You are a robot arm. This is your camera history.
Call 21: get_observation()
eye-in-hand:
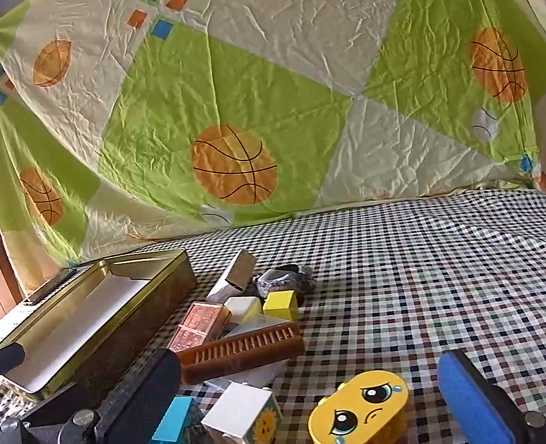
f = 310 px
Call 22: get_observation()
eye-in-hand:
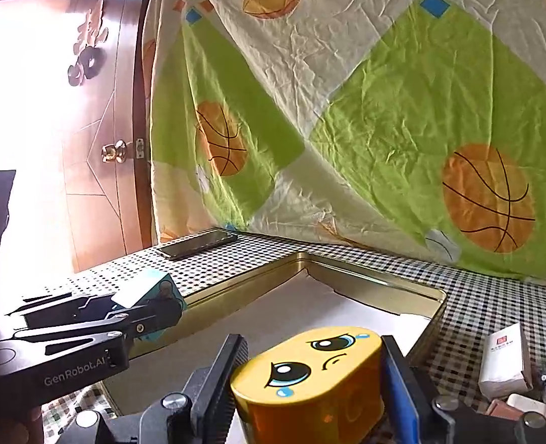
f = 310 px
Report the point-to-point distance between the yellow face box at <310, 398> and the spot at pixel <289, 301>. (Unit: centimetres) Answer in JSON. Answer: {"answer_cm": 28.1}
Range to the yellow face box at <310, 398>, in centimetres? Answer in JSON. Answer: {"answer_cm": 7.0}
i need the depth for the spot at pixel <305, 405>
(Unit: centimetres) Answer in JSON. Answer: {"answer_cm": 6.9}
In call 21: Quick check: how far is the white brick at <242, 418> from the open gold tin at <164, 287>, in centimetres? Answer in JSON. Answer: {"answer_cm": 23.2}
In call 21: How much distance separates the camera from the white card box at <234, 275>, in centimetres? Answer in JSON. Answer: {"answer_cm": 33.2}
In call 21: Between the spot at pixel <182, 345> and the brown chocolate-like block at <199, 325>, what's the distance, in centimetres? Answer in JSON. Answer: {"answer_cm": 2.4}
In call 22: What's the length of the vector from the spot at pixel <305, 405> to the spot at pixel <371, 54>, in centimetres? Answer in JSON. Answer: {"answer_cm": 49.6}
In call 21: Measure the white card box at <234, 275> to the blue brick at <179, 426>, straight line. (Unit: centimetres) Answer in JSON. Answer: {"answer_cm": 19.3}
